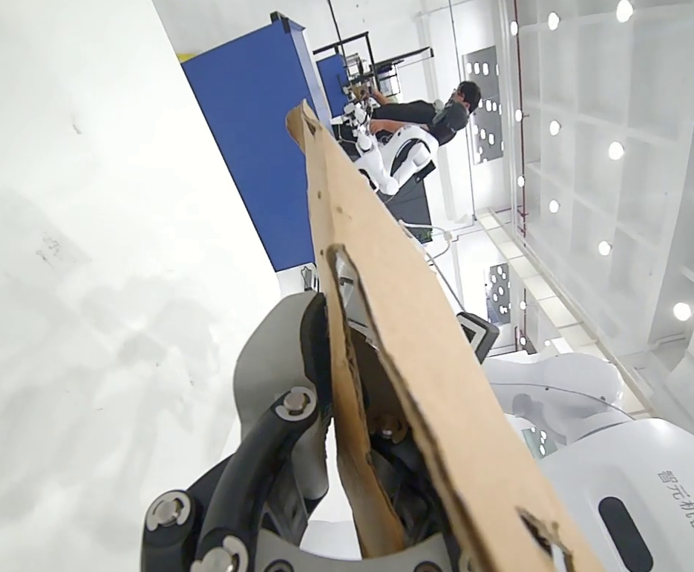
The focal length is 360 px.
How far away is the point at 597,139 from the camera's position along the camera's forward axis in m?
5.226

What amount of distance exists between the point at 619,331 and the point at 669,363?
0.889 m

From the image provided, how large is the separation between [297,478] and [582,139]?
22.729ft

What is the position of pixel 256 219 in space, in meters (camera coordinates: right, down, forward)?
(-0.274, -0.198, 1.108)

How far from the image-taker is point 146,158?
0.440 metres

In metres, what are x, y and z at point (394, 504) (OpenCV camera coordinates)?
(0.012, 0.053, 0.080)

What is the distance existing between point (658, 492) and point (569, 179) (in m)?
6.965

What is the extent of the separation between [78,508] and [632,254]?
6.402 metres

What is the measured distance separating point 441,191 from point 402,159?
515.5 cm

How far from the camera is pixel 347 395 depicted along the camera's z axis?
3.58 inches

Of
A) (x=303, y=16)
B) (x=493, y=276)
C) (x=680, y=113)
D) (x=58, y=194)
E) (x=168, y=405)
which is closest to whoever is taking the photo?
(x=58, y=194)

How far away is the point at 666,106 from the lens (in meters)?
4.024

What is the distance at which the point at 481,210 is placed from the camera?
7.297m

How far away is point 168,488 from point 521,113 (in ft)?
26.719

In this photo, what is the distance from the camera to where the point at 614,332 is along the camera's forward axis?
5.535 metres

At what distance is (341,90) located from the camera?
2.719m

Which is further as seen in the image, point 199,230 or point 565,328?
point 565,328

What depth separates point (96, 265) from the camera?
1.065ft

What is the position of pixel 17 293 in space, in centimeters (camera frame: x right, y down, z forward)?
(-23.8, 0.4, 24.9)

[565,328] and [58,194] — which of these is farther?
[565,328]

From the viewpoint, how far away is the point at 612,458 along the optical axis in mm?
336

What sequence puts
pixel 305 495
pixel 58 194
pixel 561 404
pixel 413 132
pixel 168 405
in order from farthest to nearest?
pixel 413 132, pixel 561 404, pixel 168 405, pixel 58 194, pixel 305 495

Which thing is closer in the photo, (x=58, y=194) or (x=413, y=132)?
(x=58, y=194)
